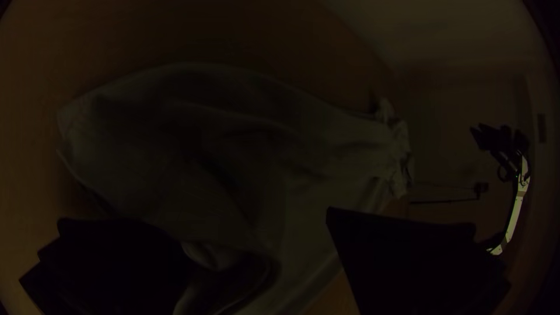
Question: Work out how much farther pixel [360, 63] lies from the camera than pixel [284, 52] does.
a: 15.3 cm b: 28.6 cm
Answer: a

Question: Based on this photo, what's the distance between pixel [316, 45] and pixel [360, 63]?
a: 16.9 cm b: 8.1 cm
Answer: a

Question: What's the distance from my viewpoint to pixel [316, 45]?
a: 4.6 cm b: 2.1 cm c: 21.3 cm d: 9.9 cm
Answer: c

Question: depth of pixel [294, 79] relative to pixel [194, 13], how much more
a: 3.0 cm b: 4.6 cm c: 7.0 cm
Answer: c

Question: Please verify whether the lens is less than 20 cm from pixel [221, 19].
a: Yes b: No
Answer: a

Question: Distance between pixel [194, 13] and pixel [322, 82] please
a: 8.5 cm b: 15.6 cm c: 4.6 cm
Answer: b

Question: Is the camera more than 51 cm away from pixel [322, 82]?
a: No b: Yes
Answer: a

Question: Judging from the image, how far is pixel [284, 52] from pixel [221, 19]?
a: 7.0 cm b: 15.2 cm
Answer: a

